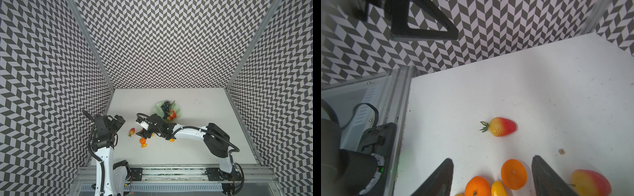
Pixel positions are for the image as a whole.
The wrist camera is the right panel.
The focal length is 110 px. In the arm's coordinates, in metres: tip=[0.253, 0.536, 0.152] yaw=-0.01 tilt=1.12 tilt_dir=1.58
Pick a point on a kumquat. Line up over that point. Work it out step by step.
Kumquat: pixel (498, 189)
Going straight down, the gripper lands at: (485, 177)
Gap right in the picture ≈ 0.021 m
Gap up in the picture ≈ -0.016 m
Picture right, in the arm's axes = (cos(yaw), sin(yaw)) = (cos(-0.01), sin(-0.01)) = (1.000, -0.010)
Picture up, in the arm's axes = (-sin(yaw), cos(yaw)) = (0.010, 1.000)
Move = gap right · picture right + gap up · picture up = 0.021 · (1.000, -0.010) + (-0.016) · (0.010, 1.000) = (0.021, -0.016) m
Goal = tip + move = (0.253, 0.536) + (0.021, -0.016) = (0.274, 0.520) m
Distance to move = √(0.021² + (-0.016)²) = 0.026 m
Lined up before the move (within 0.02 m)? 0.026 ≥ 0.02, so no
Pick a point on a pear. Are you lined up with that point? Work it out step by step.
Pear: pixel (590, 182)
Going straight down, the gripper lands at: (485, 177)
Gap right in the picture ≈ 0.166 m
Gap up in the picture ≈ -0.007 m
Picture right, in the arm's axes = (cos(yaw), sin(yaw)) = (cos(-0.01), sin(-0.01)) = (1.000, -0.010)
Picture up, in the arm's axes = (-sin(yaw), cos(yaw)) = (0.010, 1.000)
Move = gap right · picture right + gap up · picture up = 0.166 · (1.000, -0.010) + (-0.007) · (0.010, 1.000) = (0.166, -0.009) m
Goal = tip + move = (0.253, 0.536) + (0.166, -0.009) = (0.419, 0.527) m
Distance to move = √(0.166² + (-0.009)²) = 0.166 m
Lined up (within 0.02 m)? 0.166 ≥ 0.02, so no
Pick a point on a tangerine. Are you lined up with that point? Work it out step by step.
Tangerine: pixel (513, 174)
Going straight down, the gripper lands at: (485, 177)
Gap right in the picture ≈ 0.050 m
Gap up in the picture ≈ 0.004 m
Picture right, in the arm's axes = (cos(yaw), sin(yaw)) = (cos(-0.01), sin(-0.01)) = (1.000, -0.010)
Picture up, in the arm's axes = (-sin(yaw), cos(yaw)) = (0.010, 1.000)
Move = gap right · picture right + gap up · picture up = 0.050 · (1.000, -0.010) + 0.004 · (0.010, 1.000) = (0.050, 0.004) m
Goal = tip + move = (0.253, 0.536) + (0.050, 0.004) = (0.303, 0.540) m
Distance to move = √(0.050² + 0.004²) = 0.050 m
Lined up (within 0.02 m)? 0.050 ≥ 0.02, so no
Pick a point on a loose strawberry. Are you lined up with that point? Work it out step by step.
Loose strawberry: pixel (502, 126)
Going straight down, the gripper lands at: (485, 177)
Gap right in the picture ≈ 0.038 m
Gap up in the picture ≈ 0.084 m
Picture right, in the arm's axes = (cos(yaw), sin(yaw)) = (cos(-0.01), sin(-0.01)) = (1.000, -0.010)
Picture up, in the arm's axes = (-sin(yaw), cos(yaw)) = (0.010, 1.000)
Move = gap right · picture right + gap up · picture up = 0.038 · (1.000, -0.010) + 0.084 · (0.010, 1.000) = (0.039, 0.084) m
Goal = tip + move = (0.253, 0.536) + (0.039, 0.084) = (0.292, 0.620) m
Distance to move = √(0.039² + 0.084²) = 0.093 m
Lined up (within 0.02 m)? 0.093 ≥ 0.02, so no
